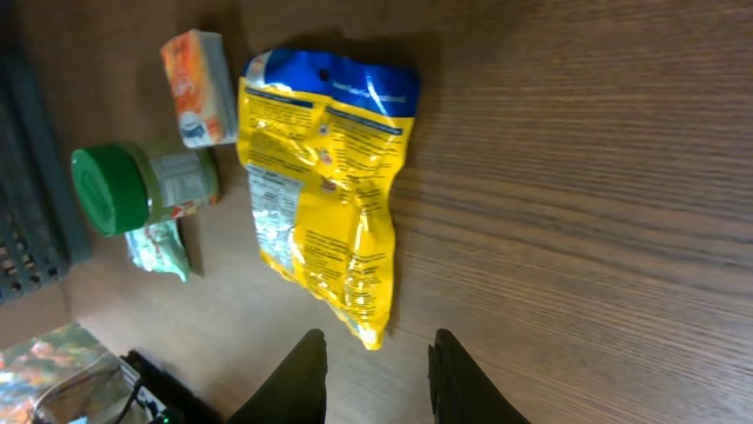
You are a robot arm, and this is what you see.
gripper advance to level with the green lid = 17cm
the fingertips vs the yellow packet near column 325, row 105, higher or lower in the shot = lower
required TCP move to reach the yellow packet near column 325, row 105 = left by 3cm, then up by 4cm, then forward by 15cm
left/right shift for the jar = left by 17cm
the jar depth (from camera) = 27cm
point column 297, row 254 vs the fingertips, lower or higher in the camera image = higher
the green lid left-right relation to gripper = left
